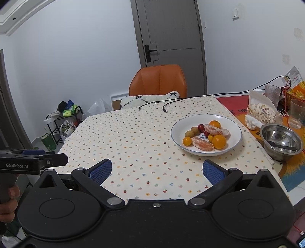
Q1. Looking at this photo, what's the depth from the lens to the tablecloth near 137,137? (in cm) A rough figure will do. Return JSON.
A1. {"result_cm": 48}

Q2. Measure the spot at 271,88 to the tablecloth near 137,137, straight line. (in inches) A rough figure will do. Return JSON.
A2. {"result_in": 22}

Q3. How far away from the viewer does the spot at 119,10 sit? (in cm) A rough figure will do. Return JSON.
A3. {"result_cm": 135}

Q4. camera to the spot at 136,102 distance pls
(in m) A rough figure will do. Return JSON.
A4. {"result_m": 1.05}

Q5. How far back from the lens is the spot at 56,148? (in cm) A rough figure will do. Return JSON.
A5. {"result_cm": 186}

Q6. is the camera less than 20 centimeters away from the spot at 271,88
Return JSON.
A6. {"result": false}

